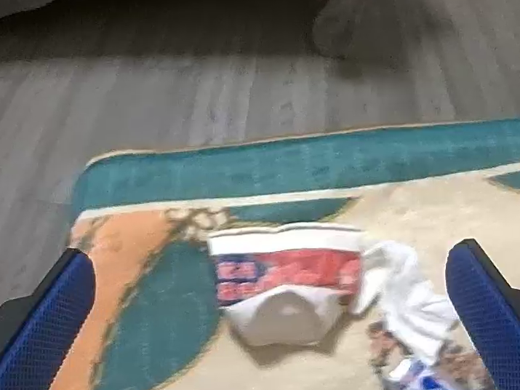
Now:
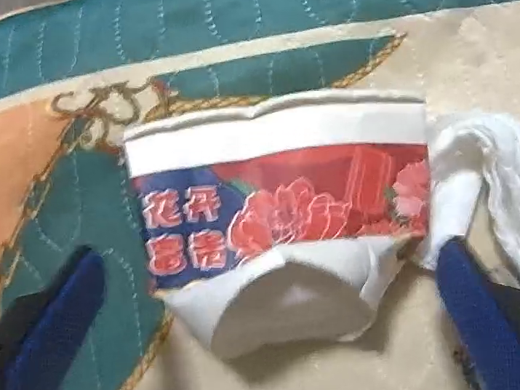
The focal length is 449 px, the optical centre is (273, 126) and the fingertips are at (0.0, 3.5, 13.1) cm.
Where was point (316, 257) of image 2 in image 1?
[300, 291]
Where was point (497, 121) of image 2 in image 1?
[397, 247]
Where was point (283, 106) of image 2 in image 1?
[290, 228]
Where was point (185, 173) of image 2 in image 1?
[240, 255]
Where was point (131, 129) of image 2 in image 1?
[212, 232]
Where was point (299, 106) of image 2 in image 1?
[298, 229]
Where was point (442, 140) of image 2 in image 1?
[368, 251]
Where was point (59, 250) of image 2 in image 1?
[161, 291]
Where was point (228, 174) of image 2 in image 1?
[261, 258]
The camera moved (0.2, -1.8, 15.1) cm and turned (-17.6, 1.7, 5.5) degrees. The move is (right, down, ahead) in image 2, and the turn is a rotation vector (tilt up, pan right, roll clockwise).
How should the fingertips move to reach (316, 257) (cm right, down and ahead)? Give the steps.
In image 1: (300, 291)
Lens distortion: too large to triangulate
Depth by eye ≈ 10.3 cm
Right of the camera = (x - centre x) · depth / focal length = (316 - 273) · 10.3 / 449 = 1.0 cm
Down from the camera = (y - centre y) · depth / focal length = (257 - 126) · 10.3 / 449 = 3.0 cm
Offset = (right, down, depth) - fingertips = (1.0, 3.0, 10.3) - (0.0, 3.5, 13.1) = (1.0, -0.5, -2.8) cm
Is that point where the fingertips would close? maybe
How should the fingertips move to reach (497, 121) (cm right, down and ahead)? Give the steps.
In image 1: (397, 247)
Lens distortion: large, but it has little effect on this depth
With the camera's turn undone = (397, 247) rotated by (17.6, -1.7, -5.5) degrees = (383, 95)
Parallax in x = 383 - 497 = -114 px
Pixels from centre = 383 - 273 = 110 px
Depth = (focal length · move right - pixels from centre · move ahead) / parallax = (449 · 0.2 - 110 · 15.1) / (-114) = (89.8 - 1661) / (-114) = -1571.2 / (-114) = 13.8 cm
Right of the camera ≈ 7.5 cm
Down from the camera ≈ -0.2 cm
Offset = (right, down, depth) - fingertips = (7.5, -0.2, 13.8) - (0.0, 3.5, 13.1) = (7.5, -3.7, 0.7) cm
Is that point where the fingertips would close? no
